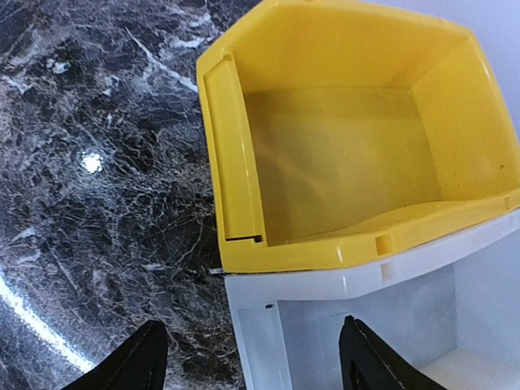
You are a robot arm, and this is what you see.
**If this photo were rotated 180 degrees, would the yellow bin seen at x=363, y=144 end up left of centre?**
yes

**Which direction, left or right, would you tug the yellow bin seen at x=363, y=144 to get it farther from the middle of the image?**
right

